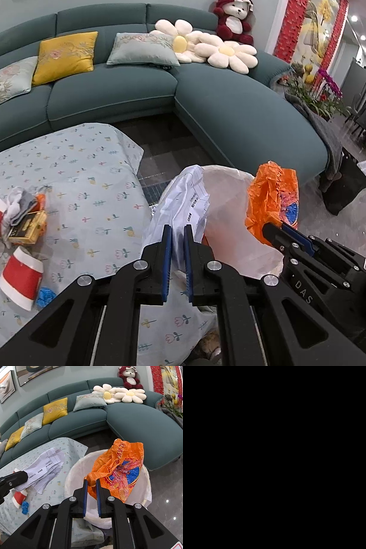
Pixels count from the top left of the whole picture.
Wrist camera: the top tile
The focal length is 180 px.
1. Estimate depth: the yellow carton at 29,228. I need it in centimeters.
18.9 centimeters.
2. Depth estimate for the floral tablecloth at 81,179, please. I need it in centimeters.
33.1 centimeters.
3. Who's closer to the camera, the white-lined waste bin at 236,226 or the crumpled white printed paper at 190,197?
The crumpled white printed paper.
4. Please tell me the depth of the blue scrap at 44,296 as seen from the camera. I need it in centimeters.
16.7 centimeters.
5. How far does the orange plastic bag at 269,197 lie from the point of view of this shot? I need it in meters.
0.215 meters.
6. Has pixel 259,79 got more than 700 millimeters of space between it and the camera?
Yes.
